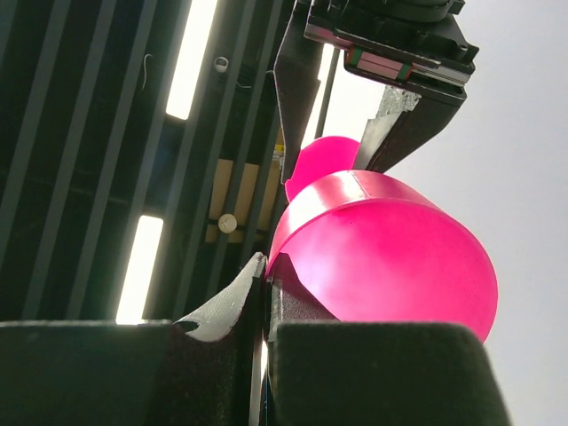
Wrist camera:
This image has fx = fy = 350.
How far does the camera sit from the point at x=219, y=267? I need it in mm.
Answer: 1886 millimeters
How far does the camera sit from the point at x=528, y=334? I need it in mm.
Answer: 471 millimeters
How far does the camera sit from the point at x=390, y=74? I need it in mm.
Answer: 158 millimeters
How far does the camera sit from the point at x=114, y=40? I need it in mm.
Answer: 1615 millimeters
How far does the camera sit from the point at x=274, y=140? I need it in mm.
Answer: 1987 millimeters
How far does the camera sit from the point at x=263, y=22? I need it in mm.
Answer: 1969 millimeters
